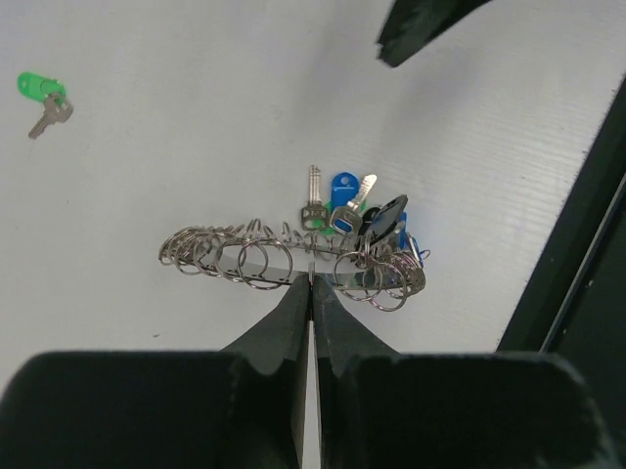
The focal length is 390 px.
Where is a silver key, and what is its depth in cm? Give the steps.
Position in the image: (314, 215)
Edges: (314, 166), (314, 230)
Span in pixels = 230 − 166 = 64 px
Real span ≈ 5.1 cm
Depth = focal length × real span ÷ span in pixels = 390 × 5.1 ÷ 64 = 31.1 cm
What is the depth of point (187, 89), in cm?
32.0
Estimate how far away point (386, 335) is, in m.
0.312
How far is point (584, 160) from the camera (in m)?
0.276
